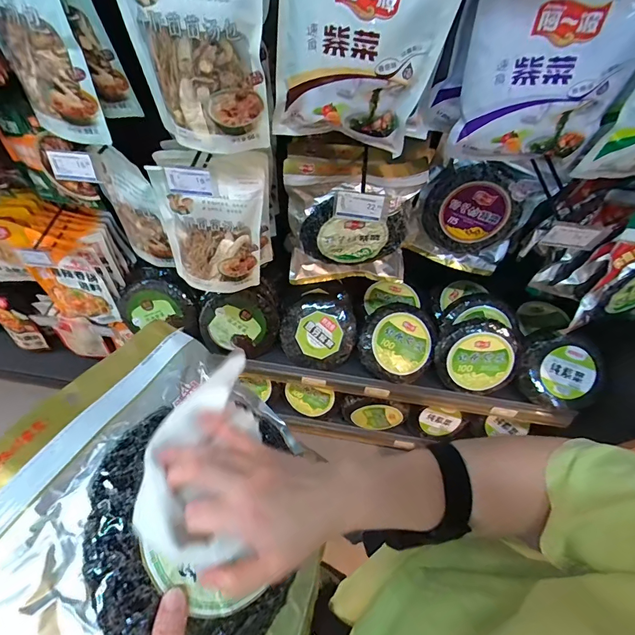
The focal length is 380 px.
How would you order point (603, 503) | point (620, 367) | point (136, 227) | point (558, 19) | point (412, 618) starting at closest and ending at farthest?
point (603, 503)
point (412, 618)
point (558, 19)
point (136, 227)
point (620, 367)

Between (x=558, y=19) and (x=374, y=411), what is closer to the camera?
(x=558, y=19)

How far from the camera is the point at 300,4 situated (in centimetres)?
44.7

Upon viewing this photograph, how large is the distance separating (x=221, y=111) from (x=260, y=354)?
0.662 meters

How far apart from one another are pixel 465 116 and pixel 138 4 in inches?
17.24

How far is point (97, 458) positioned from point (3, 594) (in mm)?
88

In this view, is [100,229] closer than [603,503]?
No

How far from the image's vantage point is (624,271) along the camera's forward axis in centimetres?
71.3

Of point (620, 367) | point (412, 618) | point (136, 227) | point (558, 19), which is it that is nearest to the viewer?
point (412, 618)

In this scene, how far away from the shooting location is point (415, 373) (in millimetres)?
1035

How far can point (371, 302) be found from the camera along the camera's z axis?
113.2 cm

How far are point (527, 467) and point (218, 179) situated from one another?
23.30 inches

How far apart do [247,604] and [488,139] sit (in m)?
0.625

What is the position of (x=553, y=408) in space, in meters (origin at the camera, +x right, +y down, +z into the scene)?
(0.650, 0.251, 1.059)

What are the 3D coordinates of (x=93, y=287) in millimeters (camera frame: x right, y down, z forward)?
(-573, -77, 980)

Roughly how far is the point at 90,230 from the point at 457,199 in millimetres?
872

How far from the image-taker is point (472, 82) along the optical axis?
0.503 m

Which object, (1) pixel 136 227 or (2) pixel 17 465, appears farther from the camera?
(1) pixel 136 227

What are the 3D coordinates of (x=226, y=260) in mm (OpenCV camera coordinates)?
(-177, -112, 748)

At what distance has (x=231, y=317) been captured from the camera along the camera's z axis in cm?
100.9

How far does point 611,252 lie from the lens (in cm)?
73.6

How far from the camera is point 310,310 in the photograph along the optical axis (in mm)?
1060

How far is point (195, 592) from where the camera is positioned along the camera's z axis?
11.49 inches
